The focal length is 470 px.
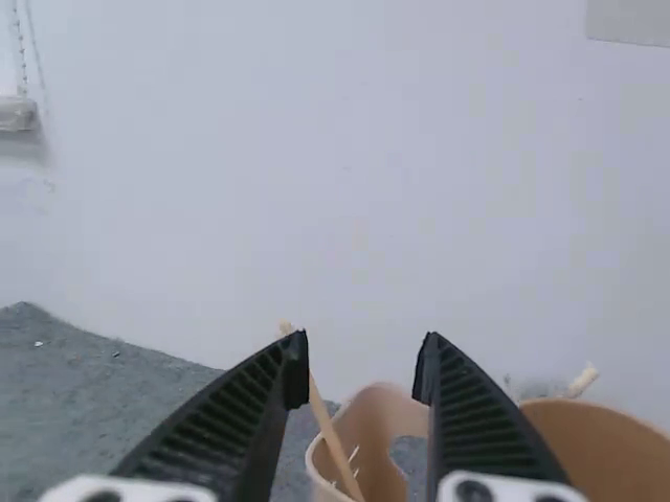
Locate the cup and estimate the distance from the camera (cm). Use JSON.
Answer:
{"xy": [602, 440], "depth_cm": 19.8}

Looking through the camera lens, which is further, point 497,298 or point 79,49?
point 79,49

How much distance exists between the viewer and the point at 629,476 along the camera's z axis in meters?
0.193

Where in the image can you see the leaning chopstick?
(327, 424)

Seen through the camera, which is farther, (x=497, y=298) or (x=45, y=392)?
(x=45, y=392)

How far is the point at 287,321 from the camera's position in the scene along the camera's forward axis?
0.474 meters

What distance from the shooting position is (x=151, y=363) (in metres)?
0.526

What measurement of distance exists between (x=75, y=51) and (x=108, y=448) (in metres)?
0.377

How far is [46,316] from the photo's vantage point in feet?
1.999

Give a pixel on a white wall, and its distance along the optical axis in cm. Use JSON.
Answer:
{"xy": [335, 157], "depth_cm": 39.7}

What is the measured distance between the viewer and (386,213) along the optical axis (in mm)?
393

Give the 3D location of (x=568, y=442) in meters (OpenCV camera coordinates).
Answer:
(0.095, 0.082, 0.203)

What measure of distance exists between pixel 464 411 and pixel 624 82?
0.961 ft

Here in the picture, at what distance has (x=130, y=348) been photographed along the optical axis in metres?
0.551

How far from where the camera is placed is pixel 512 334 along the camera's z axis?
38.2 centimetres

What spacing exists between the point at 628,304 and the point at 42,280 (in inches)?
25.59

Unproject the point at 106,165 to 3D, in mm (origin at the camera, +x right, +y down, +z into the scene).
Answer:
(-254, -91, 502)

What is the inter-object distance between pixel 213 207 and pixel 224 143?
0.217 ft

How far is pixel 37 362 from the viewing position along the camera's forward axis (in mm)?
521

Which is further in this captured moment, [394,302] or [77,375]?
[77,375]
